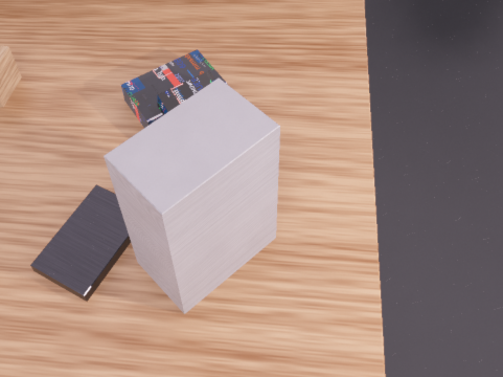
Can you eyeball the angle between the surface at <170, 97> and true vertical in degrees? 74
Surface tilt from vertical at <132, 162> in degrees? 90
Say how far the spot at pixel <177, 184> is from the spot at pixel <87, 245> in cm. 22.3
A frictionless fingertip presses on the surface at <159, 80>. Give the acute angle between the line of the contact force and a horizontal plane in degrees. 90
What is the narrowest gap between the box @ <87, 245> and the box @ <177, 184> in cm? 2.1
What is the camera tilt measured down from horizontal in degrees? 56
